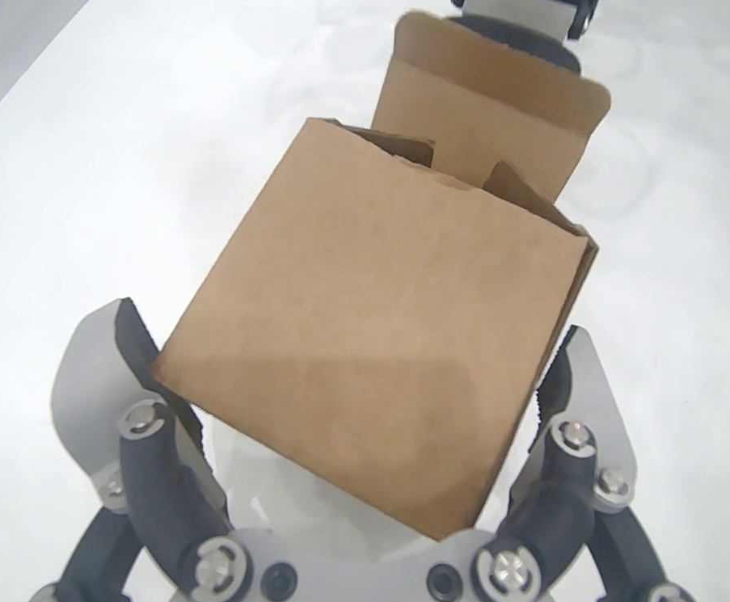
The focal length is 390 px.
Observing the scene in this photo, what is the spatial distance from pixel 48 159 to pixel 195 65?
0.10 metres

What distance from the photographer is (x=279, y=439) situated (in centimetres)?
8.9

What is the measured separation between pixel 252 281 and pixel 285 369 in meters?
0.03

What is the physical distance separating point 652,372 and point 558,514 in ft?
0.48

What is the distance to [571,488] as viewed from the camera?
7.1cm

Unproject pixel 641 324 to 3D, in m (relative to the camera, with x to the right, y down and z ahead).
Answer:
(0.134, 0.011, 0.182)

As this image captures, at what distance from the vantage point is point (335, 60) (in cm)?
24.6

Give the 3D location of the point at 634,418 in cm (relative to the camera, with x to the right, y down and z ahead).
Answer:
(11.8, 5.1, 16.4)

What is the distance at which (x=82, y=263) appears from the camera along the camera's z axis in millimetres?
184

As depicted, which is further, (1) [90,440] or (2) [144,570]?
(2) [144,570]

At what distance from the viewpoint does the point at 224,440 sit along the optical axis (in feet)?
0.51

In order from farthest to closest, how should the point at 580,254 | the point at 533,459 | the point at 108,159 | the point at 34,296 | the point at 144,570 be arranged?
1. the point at 108,159
2. the point at 34,296
3. the point at 144,570
4. the point at 580,254
5. the point at 533,459

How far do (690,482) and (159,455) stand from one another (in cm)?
20.1

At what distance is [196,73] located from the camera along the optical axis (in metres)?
0.24

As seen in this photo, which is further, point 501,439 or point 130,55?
point 130,55

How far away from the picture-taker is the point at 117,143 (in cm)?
21.4

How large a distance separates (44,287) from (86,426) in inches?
5.64

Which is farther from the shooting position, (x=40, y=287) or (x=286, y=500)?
(x=40, y=287)

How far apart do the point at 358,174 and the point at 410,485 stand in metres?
0.09

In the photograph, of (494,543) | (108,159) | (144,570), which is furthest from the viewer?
(108,159)

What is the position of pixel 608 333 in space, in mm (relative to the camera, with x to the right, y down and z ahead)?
(115, 15, 179)

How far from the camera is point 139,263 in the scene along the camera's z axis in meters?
0.18

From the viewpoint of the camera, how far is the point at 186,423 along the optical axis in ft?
0.29
